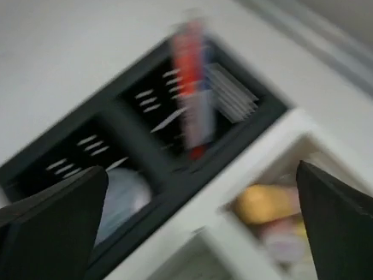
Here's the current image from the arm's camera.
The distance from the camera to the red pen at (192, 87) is 0.261 m.
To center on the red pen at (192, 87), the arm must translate left.
